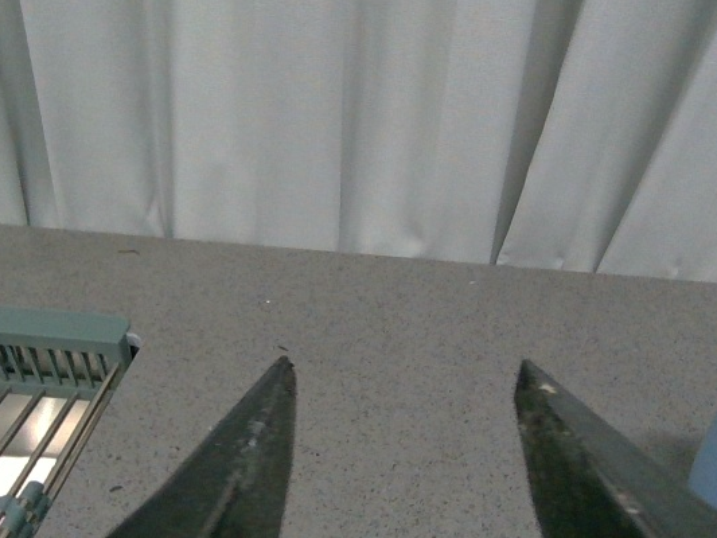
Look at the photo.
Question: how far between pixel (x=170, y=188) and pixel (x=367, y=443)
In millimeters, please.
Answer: 400 mm.

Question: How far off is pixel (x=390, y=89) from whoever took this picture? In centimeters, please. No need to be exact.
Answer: 56 cm.

